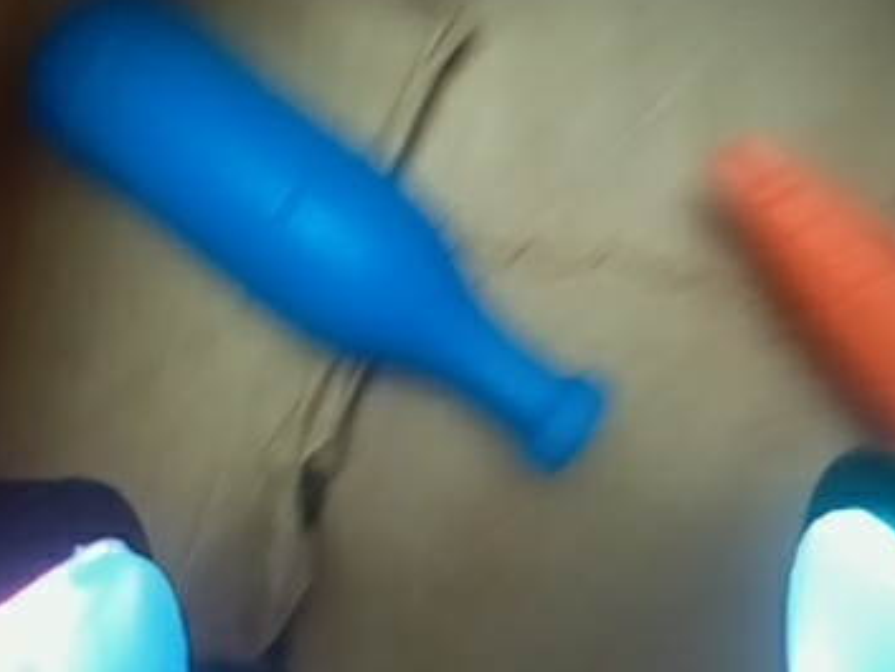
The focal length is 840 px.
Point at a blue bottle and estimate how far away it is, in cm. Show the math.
Pixel: (297, 229)
Edge pixels: (51, 28), (592, 440)
Span in the image = √((592 - 51)² + (440 - 28)²) = 680 px
Actual span ≈ 12.1 cm
Distance from the camera = focal length · actual span / span in the image = 840 · 12.1 / 680 = 14.9 cm
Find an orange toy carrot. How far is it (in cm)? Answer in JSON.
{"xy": [891, 318], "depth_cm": 14.0}
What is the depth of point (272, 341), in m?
0.166
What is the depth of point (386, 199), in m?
0.141
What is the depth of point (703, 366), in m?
0.166
